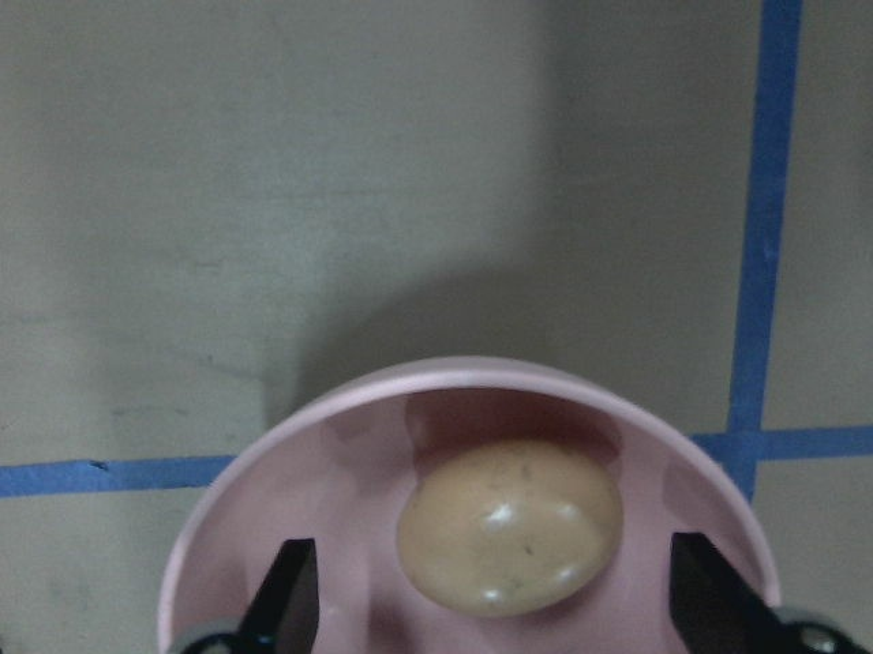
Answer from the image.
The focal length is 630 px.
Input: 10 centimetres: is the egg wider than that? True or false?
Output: False
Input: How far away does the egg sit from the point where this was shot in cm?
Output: Around 15.9 centimetres
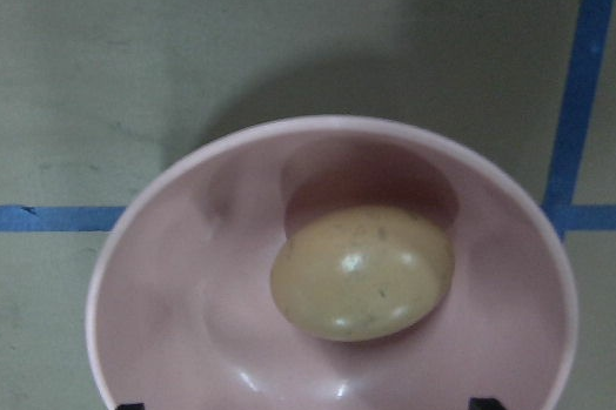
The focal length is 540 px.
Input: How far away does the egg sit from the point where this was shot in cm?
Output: Around 16.9 centimetres
